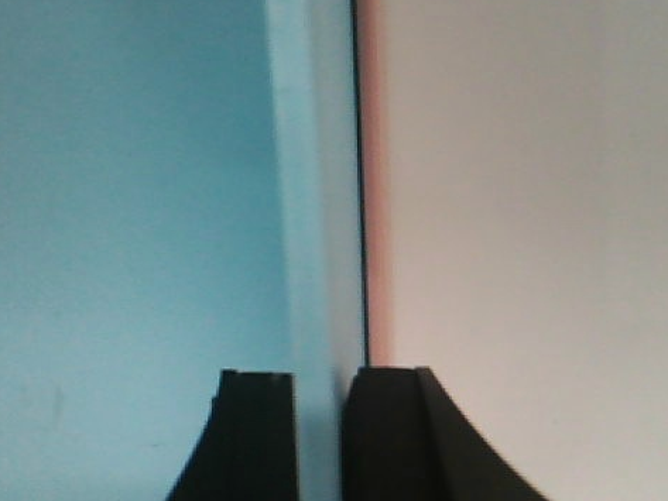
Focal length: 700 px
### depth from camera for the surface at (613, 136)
0.227 m

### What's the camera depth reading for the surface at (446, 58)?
0.233 m

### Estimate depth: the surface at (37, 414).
0.228 m

